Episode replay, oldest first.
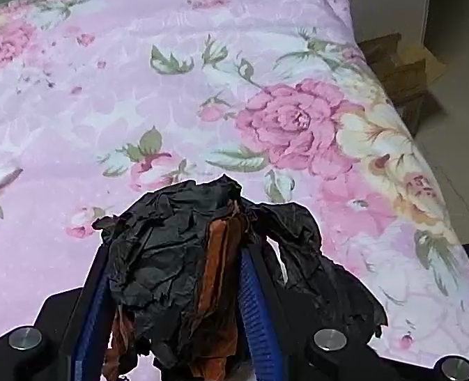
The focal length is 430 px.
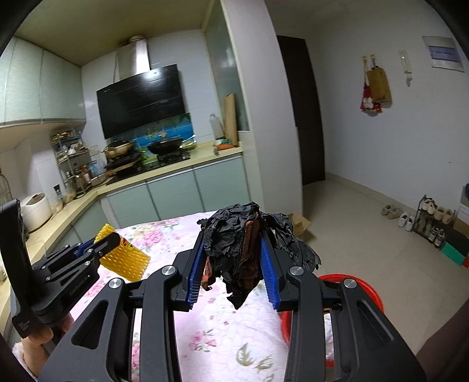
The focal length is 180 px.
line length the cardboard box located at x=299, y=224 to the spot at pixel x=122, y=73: 2069mm
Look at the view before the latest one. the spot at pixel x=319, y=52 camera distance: 298mm
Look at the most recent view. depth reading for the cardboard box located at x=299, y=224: 1178mm
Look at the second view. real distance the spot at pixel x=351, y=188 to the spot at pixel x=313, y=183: 552mm
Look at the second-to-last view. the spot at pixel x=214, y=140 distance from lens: 244mm
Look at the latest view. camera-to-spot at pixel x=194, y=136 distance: 1716mm
